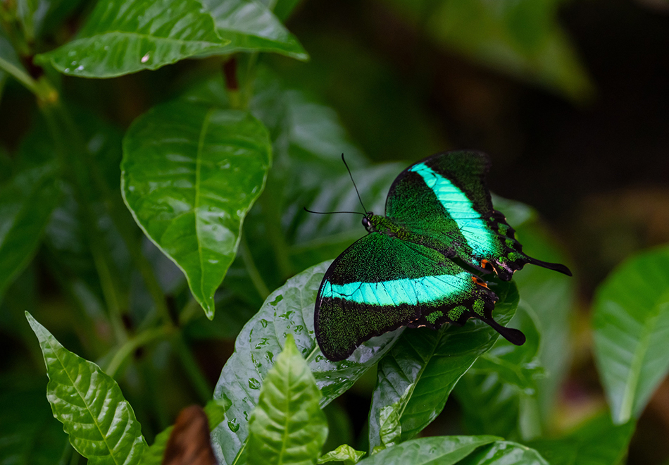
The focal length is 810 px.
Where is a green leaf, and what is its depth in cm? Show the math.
Pixel: (195, 184)
Endpoints: (191, 104), (210, 318)
Size in pixels = sqrt((210 - 191)^2 + (318 - 104)^2) = 215 px
True size ≈ 7.9 cm
Distance = focal length * true size / size in pixels = 810 * 7.9 / 215 = 29.8 cm
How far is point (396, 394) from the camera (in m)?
0.278
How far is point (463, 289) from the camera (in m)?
0.285
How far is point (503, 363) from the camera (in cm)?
30.7
